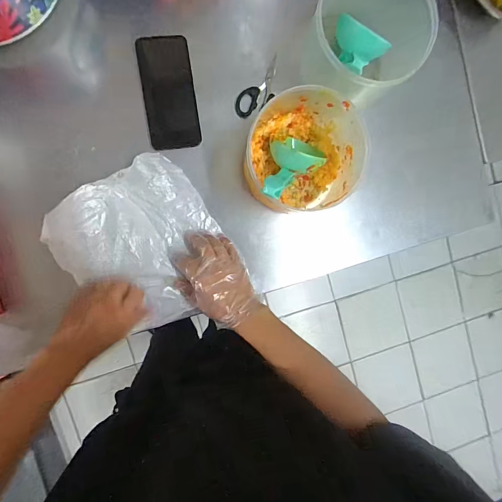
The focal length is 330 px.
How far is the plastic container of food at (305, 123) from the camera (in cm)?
50.7
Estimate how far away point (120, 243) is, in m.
0.497
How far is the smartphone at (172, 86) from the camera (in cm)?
52.7
